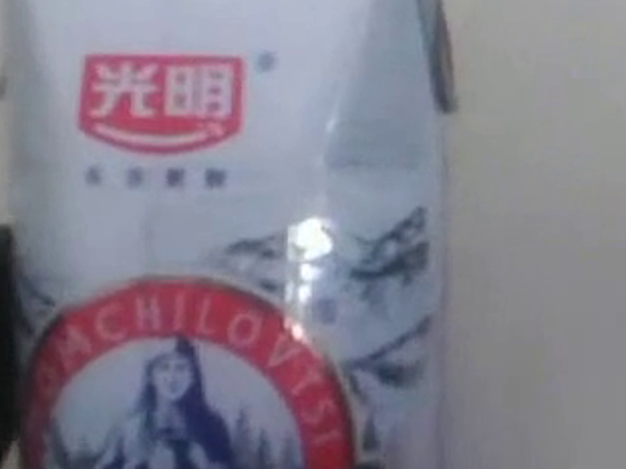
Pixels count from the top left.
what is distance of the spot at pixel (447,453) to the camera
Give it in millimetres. 146 millimetres
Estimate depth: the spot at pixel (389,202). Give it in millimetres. 105 millimetres
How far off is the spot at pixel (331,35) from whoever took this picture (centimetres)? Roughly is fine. 10 centimetres
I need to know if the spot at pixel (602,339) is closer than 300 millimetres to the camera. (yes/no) yes
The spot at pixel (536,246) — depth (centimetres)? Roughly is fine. 14 centimetres
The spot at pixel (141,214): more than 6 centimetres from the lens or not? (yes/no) yes
